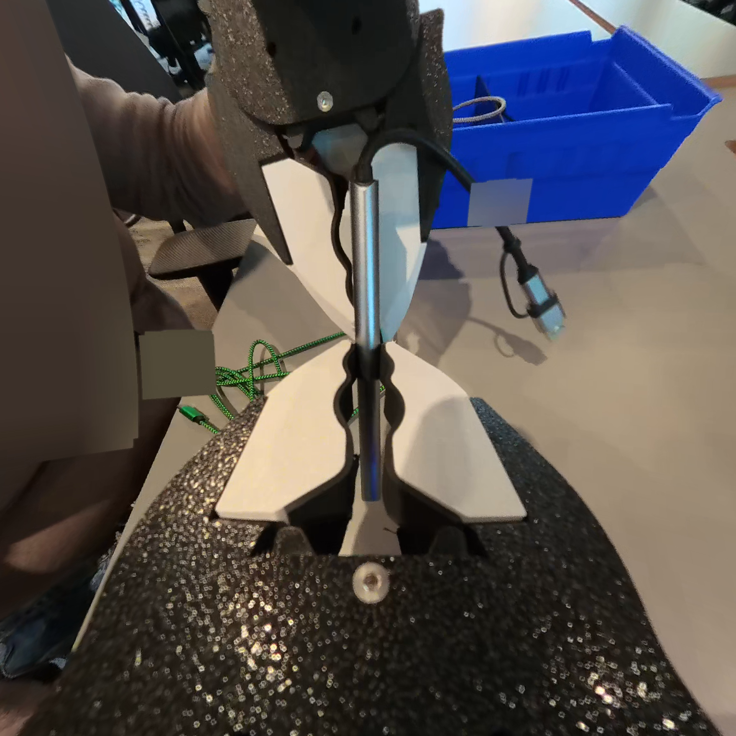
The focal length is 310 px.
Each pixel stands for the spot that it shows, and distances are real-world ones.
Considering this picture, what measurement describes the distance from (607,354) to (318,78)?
0.268 m

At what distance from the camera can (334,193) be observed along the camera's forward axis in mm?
131

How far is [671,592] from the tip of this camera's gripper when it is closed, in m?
0.212

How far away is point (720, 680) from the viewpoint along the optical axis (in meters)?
0.148

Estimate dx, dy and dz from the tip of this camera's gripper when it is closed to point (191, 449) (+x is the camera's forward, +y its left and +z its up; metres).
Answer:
(0.104, 0.142, -0.075)

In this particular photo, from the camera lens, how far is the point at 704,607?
163 mm

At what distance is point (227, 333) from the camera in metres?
0.311

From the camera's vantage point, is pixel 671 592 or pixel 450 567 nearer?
pixel 450 567

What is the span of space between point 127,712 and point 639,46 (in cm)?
55.9

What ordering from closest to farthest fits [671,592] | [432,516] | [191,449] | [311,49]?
1. [432,516]
2. [311,49]
3. [671,592]
4. [191,449]

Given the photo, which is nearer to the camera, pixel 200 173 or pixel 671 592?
pixel 671 592

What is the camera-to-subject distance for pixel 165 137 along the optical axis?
276mm

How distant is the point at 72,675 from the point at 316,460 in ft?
0.156

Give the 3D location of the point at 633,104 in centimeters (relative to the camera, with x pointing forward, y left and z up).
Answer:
(32.2, -27.7, 27.4)

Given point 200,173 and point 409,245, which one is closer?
point 409,245

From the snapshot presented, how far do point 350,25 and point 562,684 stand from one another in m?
0.172

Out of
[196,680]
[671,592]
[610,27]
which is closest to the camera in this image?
[196,680]

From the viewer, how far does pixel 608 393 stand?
0.231 meters

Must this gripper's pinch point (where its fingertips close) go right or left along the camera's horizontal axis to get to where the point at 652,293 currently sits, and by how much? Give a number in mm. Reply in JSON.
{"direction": "right", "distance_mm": 252}

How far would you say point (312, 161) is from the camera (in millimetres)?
145

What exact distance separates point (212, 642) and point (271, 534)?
1.9 cm

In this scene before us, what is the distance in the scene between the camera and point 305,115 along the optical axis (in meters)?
0.116

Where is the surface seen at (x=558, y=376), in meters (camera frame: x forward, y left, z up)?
(0.243, -0.150, -0.006)

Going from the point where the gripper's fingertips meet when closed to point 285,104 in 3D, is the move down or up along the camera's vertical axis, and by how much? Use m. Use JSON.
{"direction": "up", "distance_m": 0.089}

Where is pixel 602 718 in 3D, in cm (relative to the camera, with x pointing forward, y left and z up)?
(3.8, -2.9, -4.3)

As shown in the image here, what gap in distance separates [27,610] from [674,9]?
1.322 meters

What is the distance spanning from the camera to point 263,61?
10.9 centimetres
